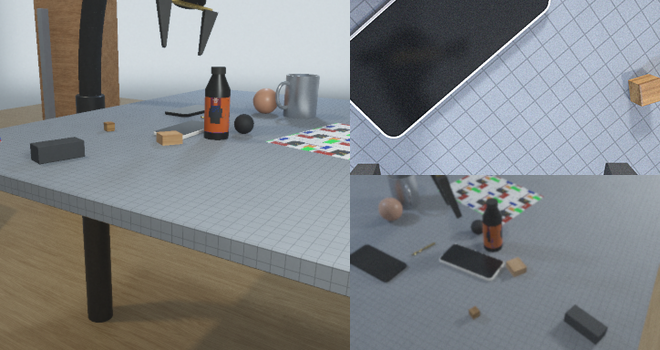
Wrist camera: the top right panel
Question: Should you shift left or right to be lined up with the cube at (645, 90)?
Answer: right

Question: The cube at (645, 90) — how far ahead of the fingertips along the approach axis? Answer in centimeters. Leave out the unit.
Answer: 16.9

